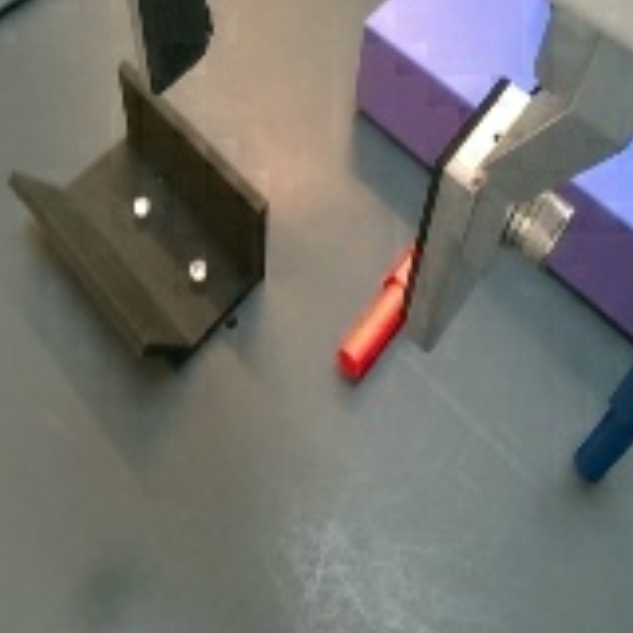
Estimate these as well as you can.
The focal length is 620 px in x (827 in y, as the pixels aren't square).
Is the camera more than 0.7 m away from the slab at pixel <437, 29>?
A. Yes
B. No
B
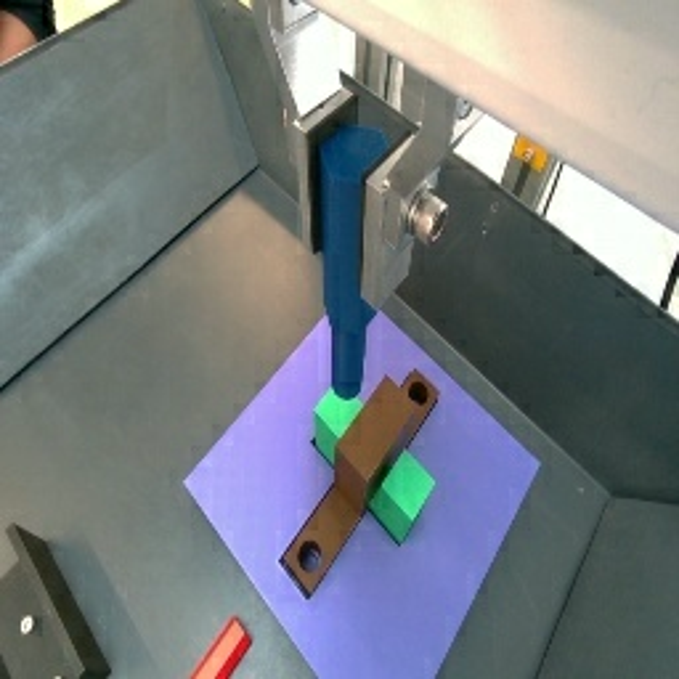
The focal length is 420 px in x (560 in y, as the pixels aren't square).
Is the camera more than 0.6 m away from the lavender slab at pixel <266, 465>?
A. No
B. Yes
A
